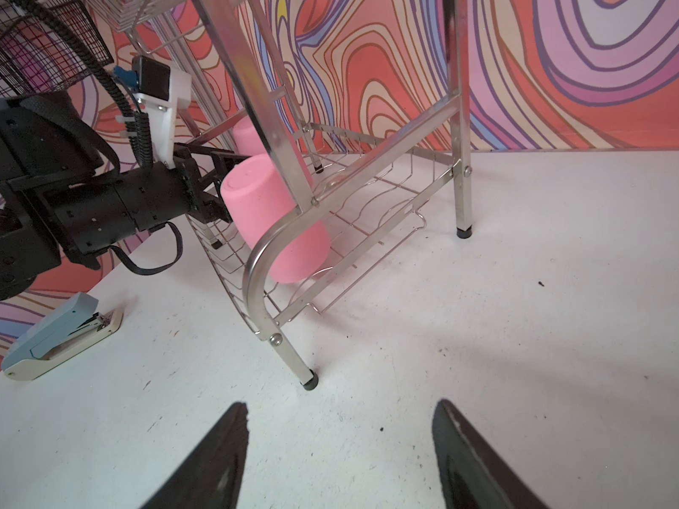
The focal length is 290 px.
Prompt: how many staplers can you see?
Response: Just one

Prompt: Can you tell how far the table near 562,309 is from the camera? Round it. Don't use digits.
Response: Ten inches

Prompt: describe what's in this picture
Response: A black robot arm reaches toward pink cups on a metal wire rack standing on a white surface, with a stapler at the left and a swirly, colourful backdrop behind.

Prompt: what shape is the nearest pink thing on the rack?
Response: Roughly cylindrical, with rounded edges

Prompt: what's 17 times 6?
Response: 17 times 6 is 102.

